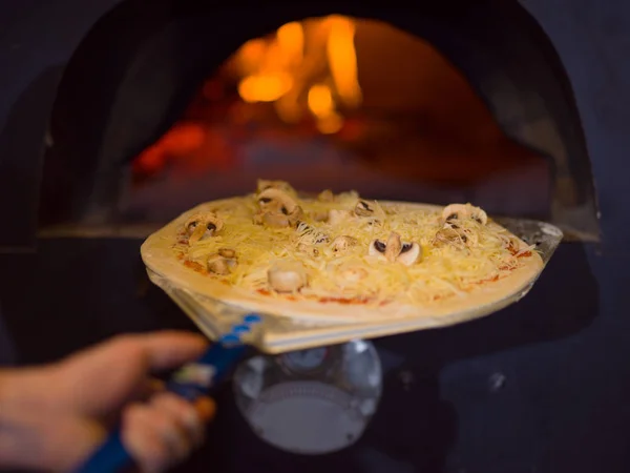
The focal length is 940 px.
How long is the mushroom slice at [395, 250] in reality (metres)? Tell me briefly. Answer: Best guess, 0.039 m.
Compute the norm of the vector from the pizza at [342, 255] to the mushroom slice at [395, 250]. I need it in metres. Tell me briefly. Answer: My estimate is 0.040 m.
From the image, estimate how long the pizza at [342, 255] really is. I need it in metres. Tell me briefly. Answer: Roughly 0.304 m.
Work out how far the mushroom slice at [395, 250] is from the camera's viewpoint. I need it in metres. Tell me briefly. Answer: About 0.707 m from the camera.
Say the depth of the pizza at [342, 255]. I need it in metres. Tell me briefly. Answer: Depth: 0.715 m.
